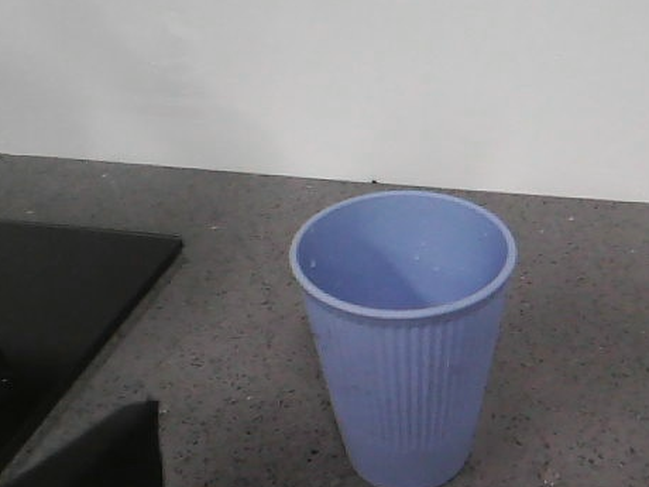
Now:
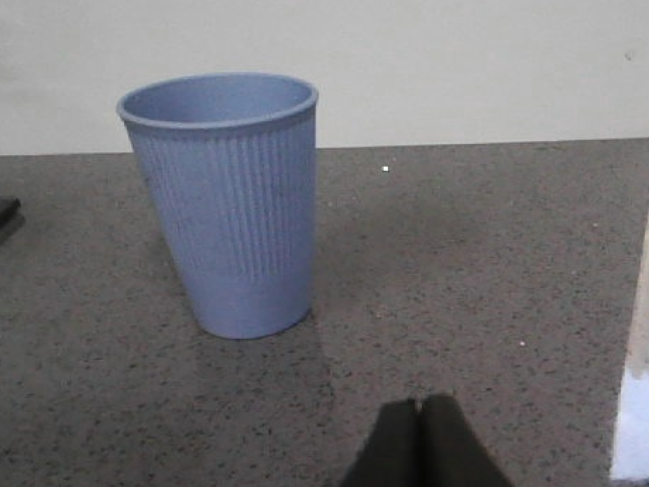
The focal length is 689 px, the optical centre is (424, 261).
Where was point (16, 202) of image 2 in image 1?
[179, 244]
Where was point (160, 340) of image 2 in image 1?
[307, 476]
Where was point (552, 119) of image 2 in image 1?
out of view
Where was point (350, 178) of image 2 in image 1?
[520, 246]
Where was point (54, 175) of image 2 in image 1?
[217, 203]
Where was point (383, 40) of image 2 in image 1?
[577, 86]
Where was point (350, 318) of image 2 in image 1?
[514, 479]
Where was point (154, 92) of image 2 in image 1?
[328, 218]
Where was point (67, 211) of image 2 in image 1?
[226, 256]
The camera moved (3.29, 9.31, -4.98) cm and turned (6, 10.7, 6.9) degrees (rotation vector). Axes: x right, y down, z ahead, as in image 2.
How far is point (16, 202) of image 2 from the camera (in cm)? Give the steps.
In image 1: (179, 244)
Lens distortion: small
Without the rotation = (179, 244) rotated by (-6, -10.7, -6.9) degrees = (24, 359)
Shift in y = 359 - 202 = 157 px
Pixels from centre = 359 - 261 = 98 px
Depth = (focal length * move down - pixels from centre * move ahead) / shift = (689 * 9.31 - 98 * (-4.98)) / 157 = (6414.59 - (-488.04)) / 157 = 6902.63 / 157 = 44.0 cm
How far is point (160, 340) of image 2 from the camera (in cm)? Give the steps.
In image 1: (307, 476)
Lens distortion: small
Without the rotation = (307, 476) rotated by (-6, -10.7, -6.9) degrees = (195, 593)
Shift in y = 593 - 340 = 253 px
Pixels from centre = 593 - 261 = 332 px
Depth = (focal length * move down - pixels from centre * move ahead) / shift = (689 * 9.31 - 332 * (-4.98)) / 253 = (6414.59 - (-1653.36)) / 253 = 8067.95 / 253 = 31.9 cm
